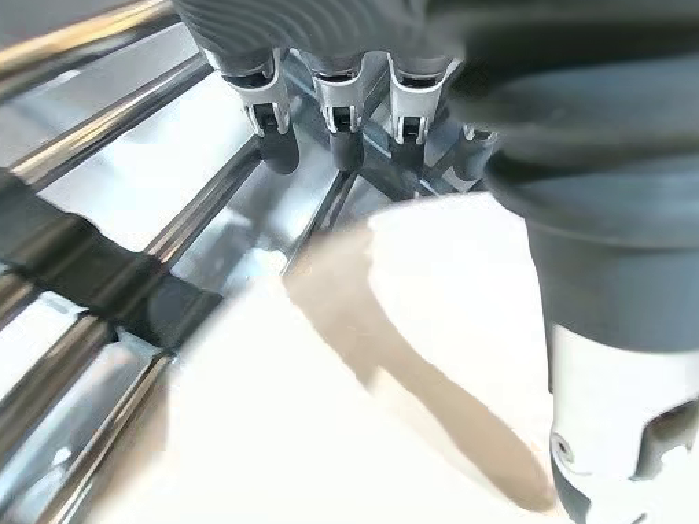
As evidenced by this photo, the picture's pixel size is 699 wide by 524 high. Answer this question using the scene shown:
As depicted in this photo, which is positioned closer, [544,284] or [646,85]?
[646,85]

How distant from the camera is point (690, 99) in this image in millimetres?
43

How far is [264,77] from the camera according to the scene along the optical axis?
144 millimetres

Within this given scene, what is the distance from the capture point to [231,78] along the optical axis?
13.9cm

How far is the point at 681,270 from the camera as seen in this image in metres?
0.052

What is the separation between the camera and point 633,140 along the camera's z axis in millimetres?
47

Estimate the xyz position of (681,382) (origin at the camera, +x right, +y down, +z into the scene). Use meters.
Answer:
(0.049, 0.018, 0.061)

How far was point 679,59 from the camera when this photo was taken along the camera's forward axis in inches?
1.66

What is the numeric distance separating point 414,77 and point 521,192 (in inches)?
3.59

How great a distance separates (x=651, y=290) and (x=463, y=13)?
0.042m

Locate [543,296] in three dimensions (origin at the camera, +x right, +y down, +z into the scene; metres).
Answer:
(0.032, 0.006, 0.069)

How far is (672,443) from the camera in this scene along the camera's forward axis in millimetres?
67

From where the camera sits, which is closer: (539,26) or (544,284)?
(539,26)

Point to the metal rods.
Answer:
(67,336)

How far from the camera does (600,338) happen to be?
0.203ft
